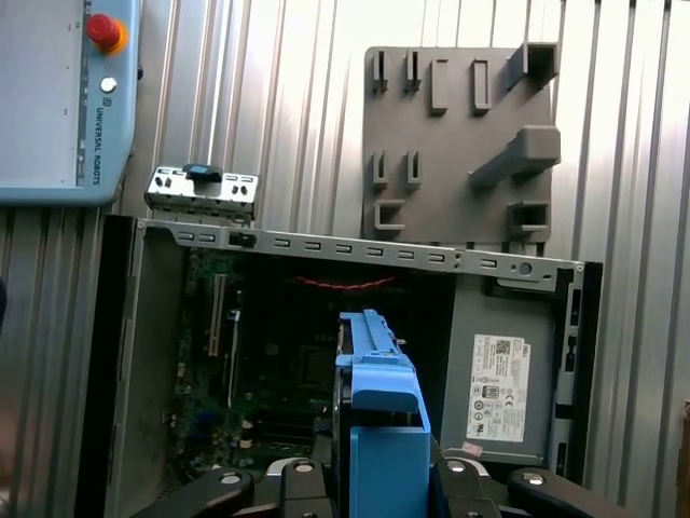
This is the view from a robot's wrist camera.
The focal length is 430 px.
From the viewpoint of this shot, is the grey power supply at pixel [500, 383] under 50 centimetres away? (yes/no)
Answer:
yes
The grey power supply at pixel [500, 383] to the pendant at pixel [64, 98], how far, in cm?
Answer:
50.4 centimetres
Of the spot at pixel [560, 317] and the spot at pixel [161, 457], which sits deeper in the scene?
Answer:
the spot at pixel [161, 457]
